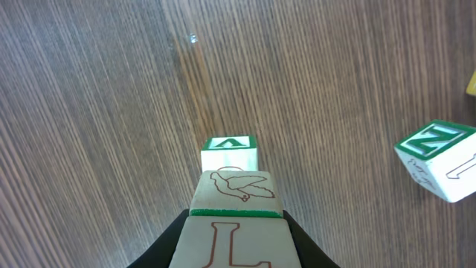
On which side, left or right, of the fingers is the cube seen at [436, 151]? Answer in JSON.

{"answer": "right"}

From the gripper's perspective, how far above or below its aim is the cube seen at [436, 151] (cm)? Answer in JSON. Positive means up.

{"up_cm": 1}

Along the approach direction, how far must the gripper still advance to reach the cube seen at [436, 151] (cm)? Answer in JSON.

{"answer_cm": 4}

